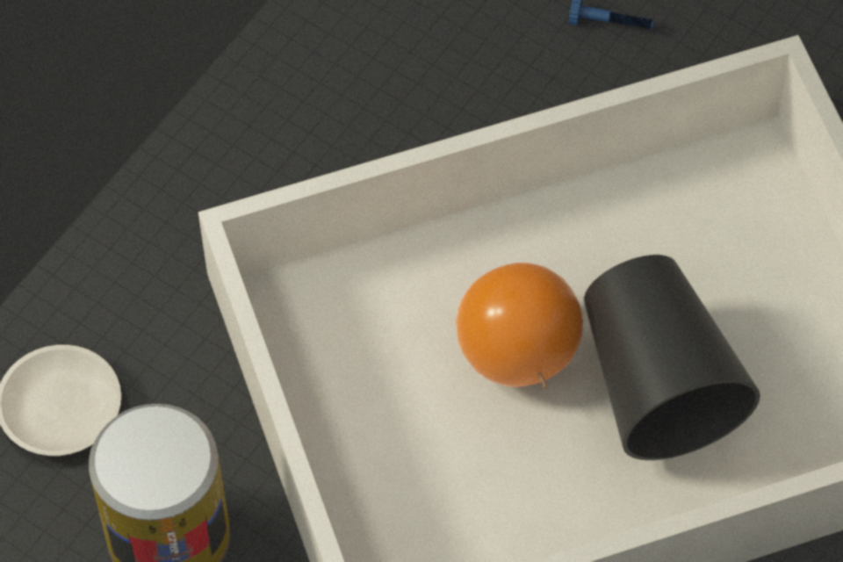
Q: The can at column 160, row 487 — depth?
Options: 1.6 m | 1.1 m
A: 1.6 m
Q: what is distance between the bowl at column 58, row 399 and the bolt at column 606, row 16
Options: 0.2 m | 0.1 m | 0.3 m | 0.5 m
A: 0.5 m
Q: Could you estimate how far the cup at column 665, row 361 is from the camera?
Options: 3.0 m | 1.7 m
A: 1.7 m
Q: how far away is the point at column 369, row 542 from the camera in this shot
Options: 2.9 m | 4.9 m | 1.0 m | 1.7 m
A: 1.7 m
